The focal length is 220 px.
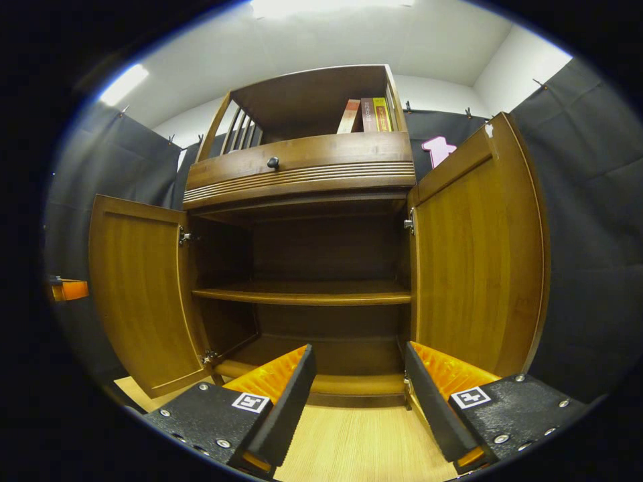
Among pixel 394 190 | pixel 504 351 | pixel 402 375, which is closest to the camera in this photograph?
pixel 504 351

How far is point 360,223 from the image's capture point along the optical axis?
31.66 inches

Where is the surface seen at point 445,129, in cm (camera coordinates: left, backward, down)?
(-68.1, -92.8, -74.8)

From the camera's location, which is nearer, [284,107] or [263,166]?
[263,166]

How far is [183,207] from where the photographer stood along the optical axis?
1.558 feet

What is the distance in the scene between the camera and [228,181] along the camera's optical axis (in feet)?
1.486

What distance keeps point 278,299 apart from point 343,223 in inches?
18.57

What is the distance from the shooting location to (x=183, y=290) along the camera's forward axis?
47.6 cm

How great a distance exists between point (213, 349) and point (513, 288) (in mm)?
759

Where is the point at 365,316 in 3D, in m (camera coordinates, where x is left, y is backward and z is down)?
(-0.170, -0.800, 0.345)

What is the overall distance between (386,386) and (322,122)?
1.196m

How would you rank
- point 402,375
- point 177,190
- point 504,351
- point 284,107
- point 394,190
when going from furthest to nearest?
point 177,190 → point 284,107 → point 402,375 → point 394,190 → point 504,351

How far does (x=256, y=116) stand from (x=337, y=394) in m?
1.243

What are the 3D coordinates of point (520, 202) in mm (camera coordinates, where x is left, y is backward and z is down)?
(-143, -103, -34)

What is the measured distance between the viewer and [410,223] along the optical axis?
383mm

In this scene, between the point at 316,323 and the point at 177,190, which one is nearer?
the point at 316,323

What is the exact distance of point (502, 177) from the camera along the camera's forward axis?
0.396ft

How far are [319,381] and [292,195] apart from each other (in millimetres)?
571

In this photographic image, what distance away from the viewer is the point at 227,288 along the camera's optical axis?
0.589 meters

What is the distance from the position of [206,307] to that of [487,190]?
0.719m

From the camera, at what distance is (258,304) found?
908 millimetres

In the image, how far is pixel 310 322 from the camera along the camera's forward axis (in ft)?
2.792
